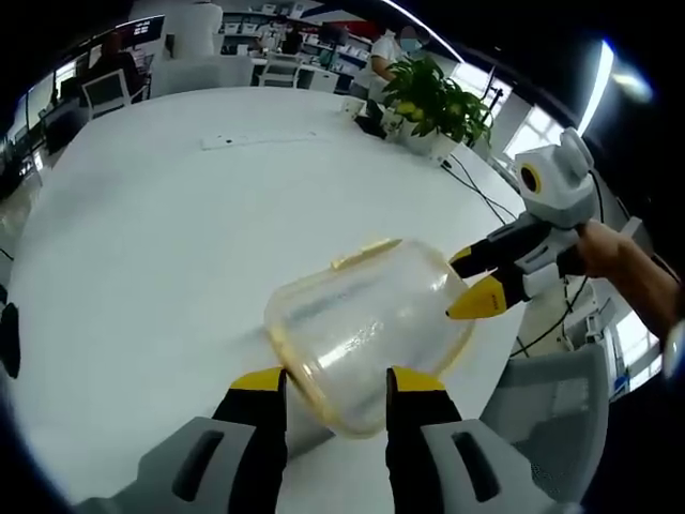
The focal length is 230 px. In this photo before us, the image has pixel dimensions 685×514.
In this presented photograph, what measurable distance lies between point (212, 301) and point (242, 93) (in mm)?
797

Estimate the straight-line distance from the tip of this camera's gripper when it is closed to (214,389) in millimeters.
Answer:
109

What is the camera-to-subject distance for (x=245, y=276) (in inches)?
8.31

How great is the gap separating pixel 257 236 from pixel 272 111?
485 mm

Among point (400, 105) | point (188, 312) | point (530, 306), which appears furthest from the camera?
point (530, 306)

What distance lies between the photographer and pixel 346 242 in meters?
0.286

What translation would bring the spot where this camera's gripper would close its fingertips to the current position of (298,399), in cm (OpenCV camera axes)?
(-3.1, 6.1, 3.7)

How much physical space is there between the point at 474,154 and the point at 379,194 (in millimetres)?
1514

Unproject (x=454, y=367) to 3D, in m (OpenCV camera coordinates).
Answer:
(0.140, 0.124, 0.227)

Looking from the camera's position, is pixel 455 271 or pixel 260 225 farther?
pixel 260 225

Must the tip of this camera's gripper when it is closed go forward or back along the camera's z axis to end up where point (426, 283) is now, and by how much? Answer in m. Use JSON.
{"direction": "forward", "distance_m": 0.054}

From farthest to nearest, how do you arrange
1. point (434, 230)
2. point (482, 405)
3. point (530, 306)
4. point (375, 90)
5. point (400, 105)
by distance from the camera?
point (530, 306) > point (375, 90) > point (400, 105) > point (434, 230) > point (482, 405)

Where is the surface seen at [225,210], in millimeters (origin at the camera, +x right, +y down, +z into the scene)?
(-140, -67, 251)

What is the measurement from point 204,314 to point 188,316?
0.016 meters

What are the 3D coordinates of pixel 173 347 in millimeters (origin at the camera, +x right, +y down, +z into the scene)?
(-140, 70, 146)

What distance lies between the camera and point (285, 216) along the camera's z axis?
27.8 centimetres

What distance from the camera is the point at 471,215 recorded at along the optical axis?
0.506 meters

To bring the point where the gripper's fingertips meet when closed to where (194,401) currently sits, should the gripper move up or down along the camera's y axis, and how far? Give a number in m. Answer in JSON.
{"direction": "down", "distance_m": 0.058}

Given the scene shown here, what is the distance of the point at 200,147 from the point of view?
1.042 ft

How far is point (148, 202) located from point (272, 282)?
0.702 ft

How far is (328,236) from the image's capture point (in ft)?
0.925

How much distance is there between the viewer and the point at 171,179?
252 mm

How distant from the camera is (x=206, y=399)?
0.133m

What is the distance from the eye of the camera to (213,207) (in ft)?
0.815

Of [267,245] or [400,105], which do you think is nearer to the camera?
[267,245]

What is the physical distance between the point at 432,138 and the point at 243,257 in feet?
2.151

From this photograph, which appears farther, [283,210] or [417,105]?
[417,105]
